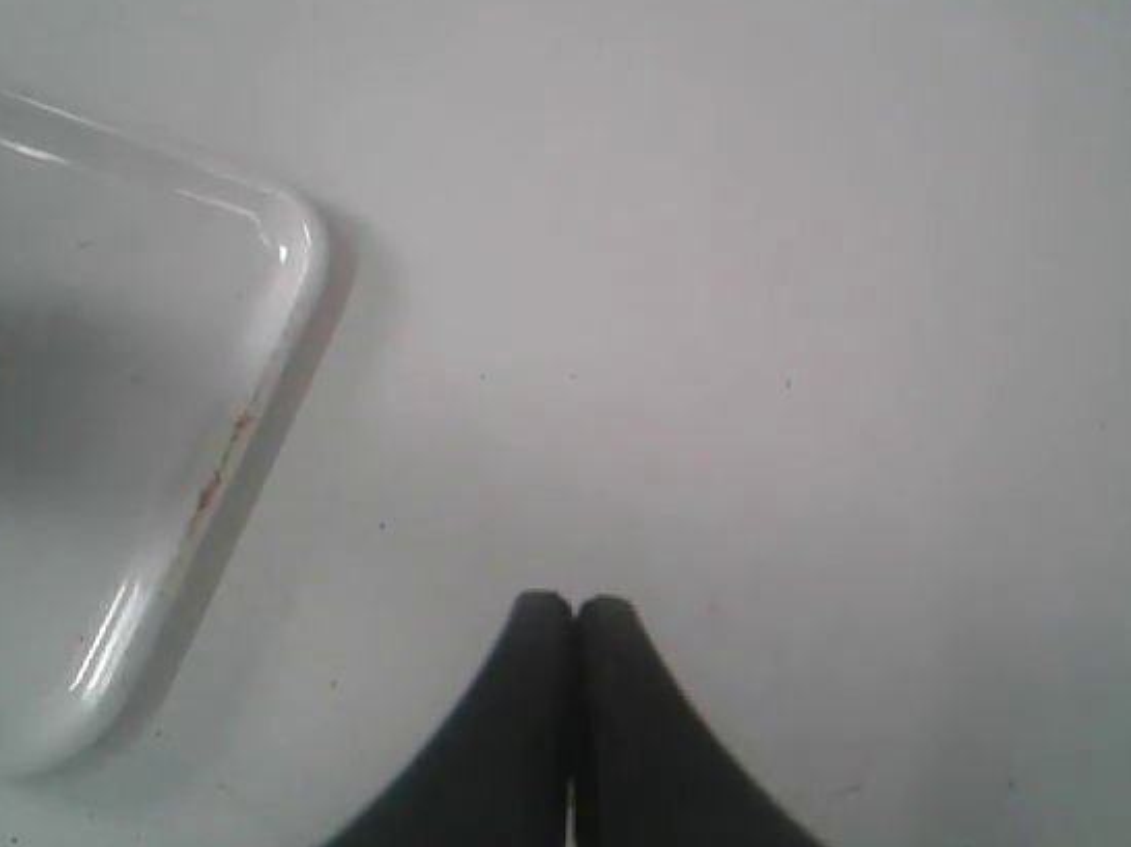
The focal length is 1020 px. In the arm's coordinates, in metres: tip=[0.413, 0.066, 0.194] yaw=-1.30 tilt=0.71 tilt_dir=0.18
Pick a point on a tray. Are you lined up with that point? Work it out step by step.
Tray: pixel (114, 286)
Spot straight below the gripper: (507, 739)
Gap right in the image ≈ -0.129 m
Gap up in the image ≈ 0.134 m
Image right, in the arm's axes = (cos(yaw), sin(yaw)) = (cos(-1.30), sin(-1.30)) = (0.267, -0.964)
Image up, in the arm's axes = (-sin(yaw), cos(yaw)) = (0.964, 0.267)
Move = gap right × image right + gap up × image up = -0.129 × (0.267, -0.964) + 0.134 × (0.964, 0.267) = (0.095, 0.160) m
Target = tip + move = (0.413, 0.066) + (0.095, 0.160) = (0.508, 0.226) m
Distance to move = √(0.095² + 0.160²) = 0.186 m
Lined up (within 0.02 m)? 0.186 ≥ 0.02, so no
